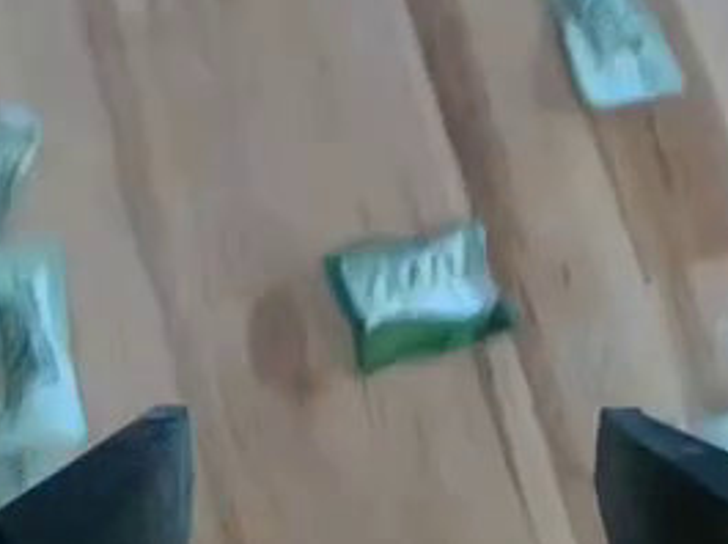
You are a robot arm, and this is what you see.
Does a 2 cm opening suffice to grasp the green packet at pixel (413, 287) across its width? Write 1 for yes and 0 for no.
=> 0
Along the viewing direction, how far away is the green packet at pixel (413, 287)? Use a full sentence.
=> The green packet at pixel (413, 287) is at a depth of 25.4 cm.
